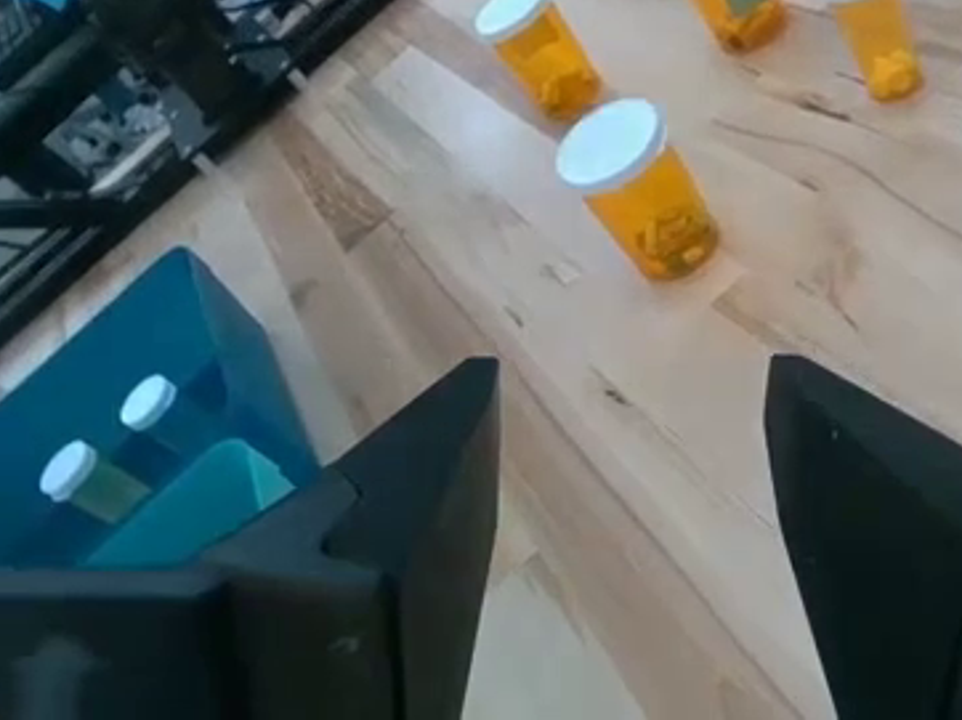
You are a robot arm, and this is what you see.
the white cap at 612,144 width, estimated ... 4.4 centimetres
